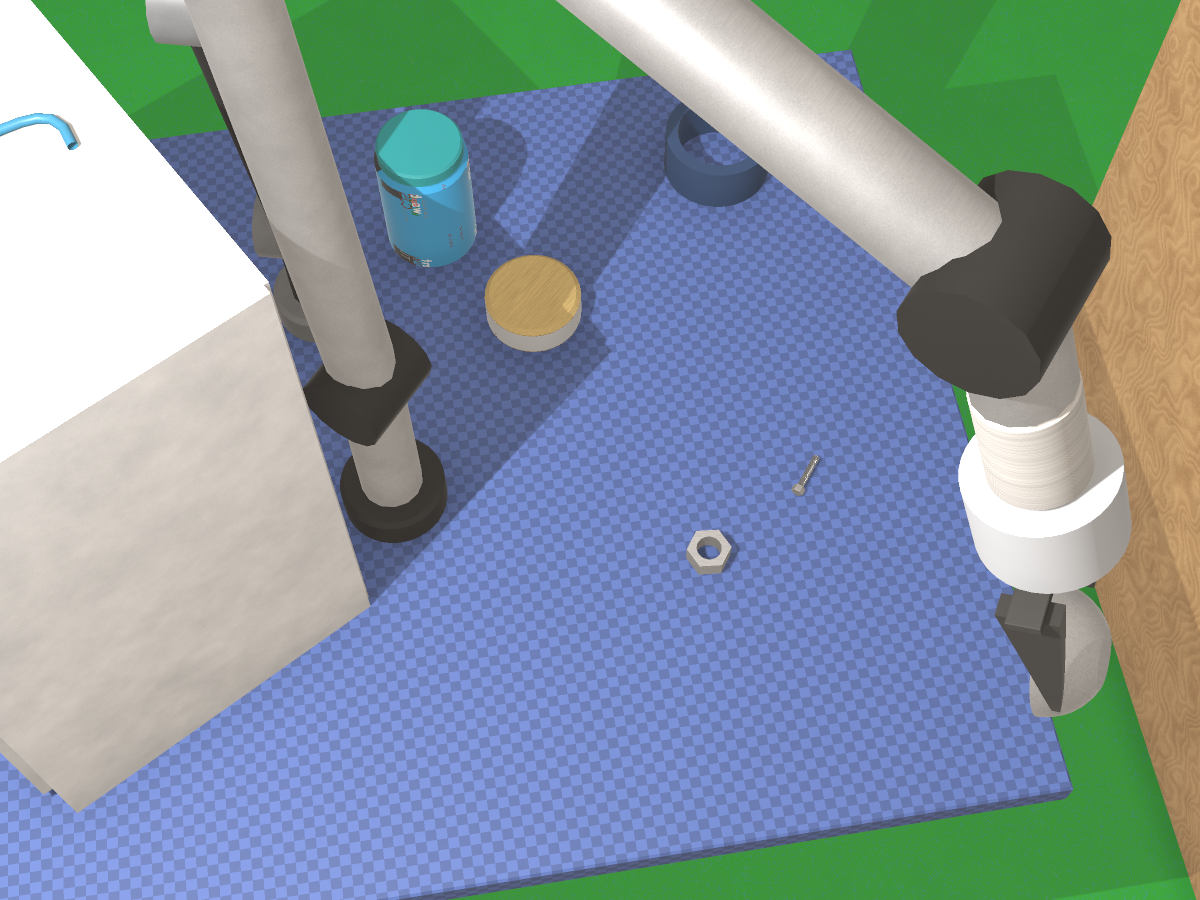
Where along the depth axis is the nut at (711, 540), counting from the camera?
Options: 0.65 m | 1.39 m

1.39 m

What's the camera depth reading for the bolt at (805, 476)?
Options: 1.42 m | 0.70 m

1.42 m

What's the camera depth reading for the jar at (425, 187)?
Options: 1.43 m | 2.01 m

1.43 m

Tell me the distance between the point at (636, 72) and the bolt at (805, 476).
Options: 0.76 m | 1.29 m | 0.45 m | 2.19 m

1.29 m

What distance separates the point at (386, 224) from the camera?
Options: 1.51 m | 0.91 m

1.51 m

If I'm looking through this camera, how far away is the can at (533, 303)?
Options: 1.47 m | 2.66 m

1.47 m

